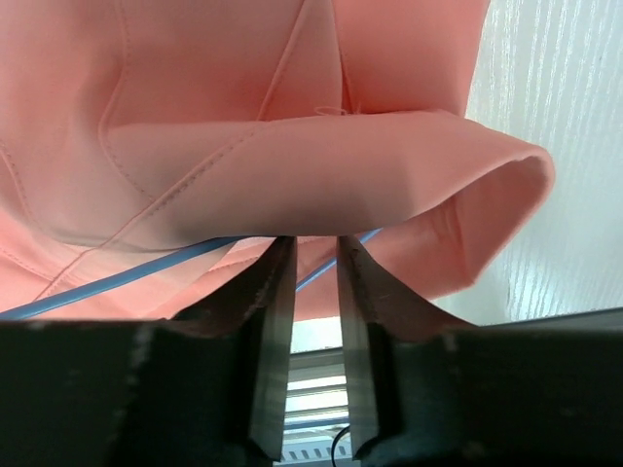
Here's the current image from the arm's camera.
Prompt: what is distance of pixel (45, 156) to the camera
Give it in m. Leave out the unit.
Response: 0.154

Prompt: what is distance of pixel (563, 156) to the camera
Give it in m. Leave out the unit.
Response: 0.171

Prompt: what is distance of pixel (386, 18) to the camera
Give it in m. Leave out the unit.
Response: 0.134

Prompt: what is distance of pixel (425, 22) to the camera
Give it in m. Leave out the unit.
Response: 0.133

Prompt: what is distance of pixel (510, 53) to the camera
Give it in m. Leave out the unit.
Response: 0.140

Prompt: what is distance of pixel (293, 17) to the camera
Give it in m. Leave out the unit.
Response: 0.133

